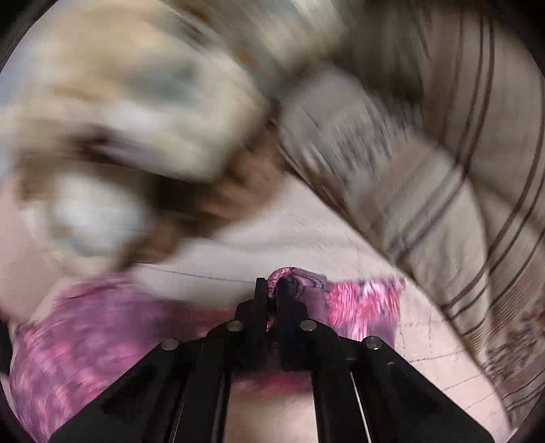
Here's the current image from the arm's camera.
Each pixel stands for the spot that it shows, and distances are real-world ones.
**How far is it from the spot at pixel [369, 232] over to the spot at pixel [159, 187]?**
Roughly 19.0 centimeters.

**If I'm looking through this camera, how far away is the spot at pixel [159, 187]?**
17.8 centimeters.

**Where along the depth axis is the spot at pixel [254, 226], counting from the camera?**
That's 20.1 centimeters.

